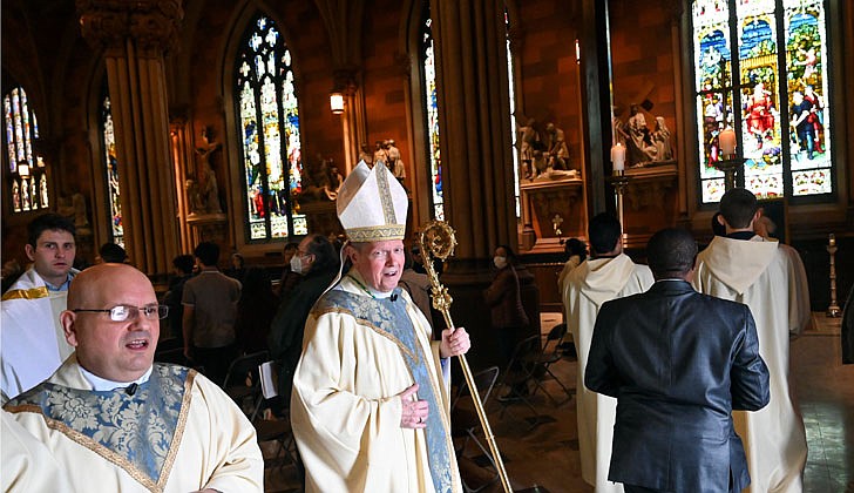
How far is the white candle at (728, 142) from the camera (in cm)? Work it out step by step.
Edges: (726, 127), (728, 157)
True size: about 26.6 cm
Size in the image = sqrt((728 - 726)^2 + (157 - 127)^2) = 30 px
Focal length: about 700 px
Distance = focal length * true size / size in the image = 700 * 26.6 / 30 = 620.7 cm
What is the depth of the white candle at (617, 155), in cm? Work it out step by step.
Edges: (618, 142), (617, 171)
True size: about 28.4 cm
Size in the image = sqrt((618 - 617)^2 + (171 - 142)^2) = 29 px
Distance = focal length * true size / size in the image = 700 * 28.4 / 29 = 685.5 cm
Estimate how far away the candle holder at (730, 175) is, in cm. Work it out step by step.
Edges: (725, 157), (736, 187)
True size: about 27.7 cm
Size in the image = sqrt((736 - 725)^2 + (187 - 157)^2) = 32 px
Distance = focal length * true size / size in the image = 700 * 27.7 / 32 = 605.9 cm
